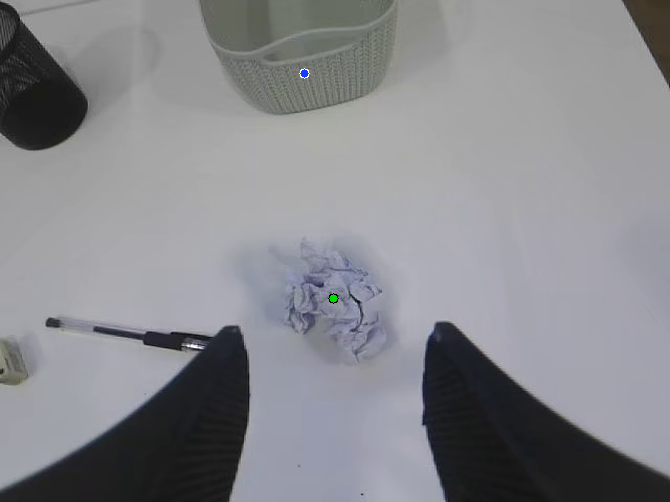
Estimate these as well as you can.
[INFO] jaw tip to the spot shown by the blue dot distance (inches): 12
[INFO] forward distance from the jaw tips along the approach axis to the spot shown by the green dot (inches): 7
